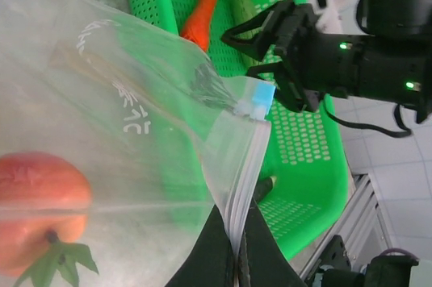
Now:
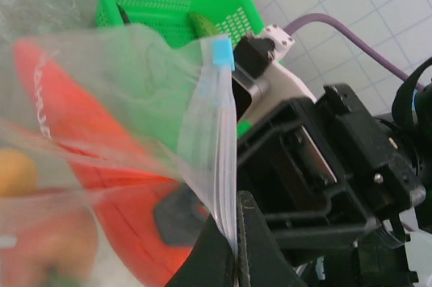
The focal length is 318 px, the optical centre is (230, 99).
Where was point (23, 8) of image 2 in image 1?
out of view
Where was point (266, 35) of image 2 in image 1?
moved
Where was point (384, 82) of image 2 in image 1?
hidden
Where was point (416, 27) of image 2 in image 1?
out of view
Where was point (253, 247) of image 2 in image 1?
on the gripper
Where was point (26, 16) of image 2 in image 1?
out of view
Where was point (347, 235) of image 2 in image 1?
moved
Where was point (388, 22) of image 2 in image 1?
out of view
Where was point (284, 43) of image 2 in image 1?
moved
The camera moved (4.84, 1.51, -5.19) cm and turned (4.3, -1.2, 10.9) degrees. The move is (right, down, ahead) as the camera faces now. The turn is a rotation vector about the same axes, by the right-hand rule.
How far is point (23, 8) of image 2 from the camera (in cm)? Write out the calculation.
Match in image 1: out of view, so can't triangulate
Depth by eye ≈ 36.1 cm
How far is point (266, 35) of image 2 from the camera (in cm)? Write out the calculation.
Match in image 1: it moved, so can't triangulate
Depth by eye ≈ 20.3 cm
